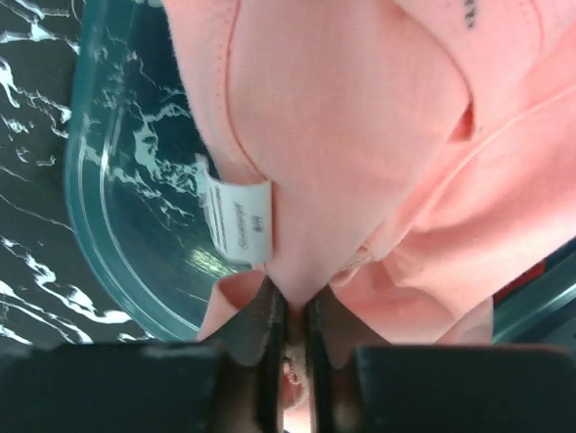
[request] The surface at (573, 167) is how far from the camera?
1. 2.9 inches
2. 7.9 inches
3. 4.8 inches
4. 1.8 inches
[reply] 3
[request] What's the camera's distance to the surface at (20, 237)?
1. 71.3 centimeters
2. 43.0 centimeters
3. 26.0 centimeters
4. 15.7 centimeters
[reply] 3
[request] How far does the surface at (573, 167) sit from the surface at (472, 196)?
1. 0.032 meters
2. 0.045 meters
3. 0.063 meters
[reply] 1
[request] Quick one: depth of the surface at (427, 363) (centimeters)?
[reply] 3.2 centimeters
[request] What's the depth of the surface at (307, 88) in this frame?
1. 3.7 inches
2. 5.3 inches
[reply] 1
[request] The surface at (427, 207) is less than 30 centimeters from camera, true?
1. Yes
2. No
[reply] 1
